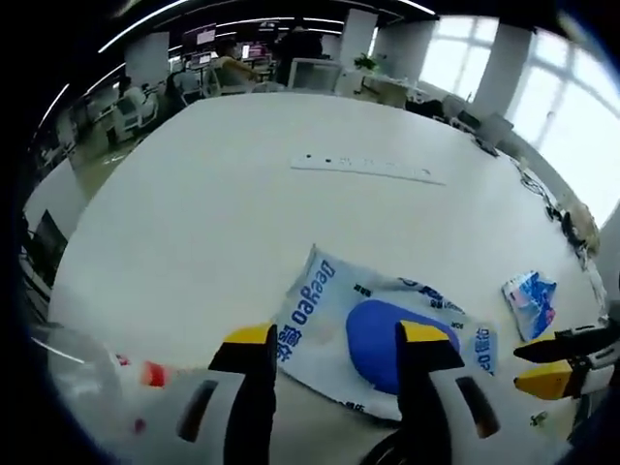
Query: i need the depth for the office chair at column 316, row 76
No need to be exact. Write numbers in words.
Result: One hundred thirty centimetres
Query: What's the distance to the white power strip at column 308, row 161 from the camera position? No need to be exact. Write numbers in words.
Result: Thirty-two centimetres
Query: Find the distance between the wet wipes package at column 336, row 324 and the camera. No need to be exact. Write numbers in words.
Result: Sixteen centimetres
